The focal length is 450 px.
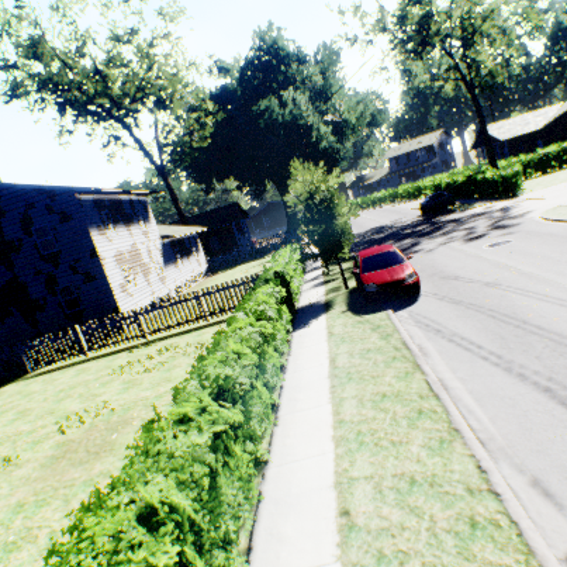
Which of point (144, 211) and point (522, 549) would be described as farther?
point (144, 211)

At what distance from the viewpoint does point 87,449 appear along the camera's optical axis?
1080 centimetres

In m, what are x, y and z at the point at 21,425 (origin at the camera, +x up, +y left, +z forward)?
(-4.46, 8.15, 14.48)

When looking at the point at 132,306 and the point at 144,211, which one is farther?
the point at 144,211

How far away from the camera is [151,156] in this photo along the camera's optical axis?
4661 cm

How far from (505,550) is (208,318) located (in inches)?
719

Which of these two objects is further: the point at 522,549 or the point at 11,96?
the point at 11,96

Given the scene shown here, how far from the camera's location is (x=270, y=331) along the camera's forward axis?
10754mm

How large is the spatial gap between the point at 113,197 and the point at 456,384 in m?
26.6

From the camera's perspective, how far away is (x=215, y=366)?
27.9ft

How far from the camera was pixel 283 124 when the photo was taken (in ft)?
185

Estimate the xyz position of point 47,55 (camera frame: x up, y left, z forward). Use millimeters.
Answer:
(19432, 20071, 39960)

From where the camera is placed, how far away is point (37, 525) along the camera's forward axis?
809 centimetres

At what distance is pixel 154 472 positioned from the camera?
16.7 feet

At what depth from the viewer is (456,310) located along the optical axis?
12.3 meters

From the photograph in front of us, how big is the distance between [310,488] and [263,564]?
4.39 ft

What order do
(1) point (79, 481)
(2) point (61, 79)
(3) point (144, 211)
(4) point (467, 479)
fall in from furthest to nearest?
(2) point (61, 79) → (3) point (144, 211) → (1) point (79, 481) → (4) point (467, 479)

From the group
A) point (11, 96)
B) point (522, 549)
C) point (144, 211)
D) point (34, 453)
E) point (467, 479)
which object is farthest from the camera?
point (11, 96)

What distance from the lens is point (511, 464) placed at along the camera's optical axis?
5.69 metres

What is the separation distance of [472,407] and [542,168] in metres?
45.2

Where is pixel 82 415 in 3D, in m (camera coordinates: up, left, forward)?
(-3.90, 5.88, 13.51)

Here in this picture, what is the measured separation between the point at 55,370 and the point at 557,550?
21942 millimetres

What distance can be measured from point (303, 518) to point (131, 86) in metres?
45.0
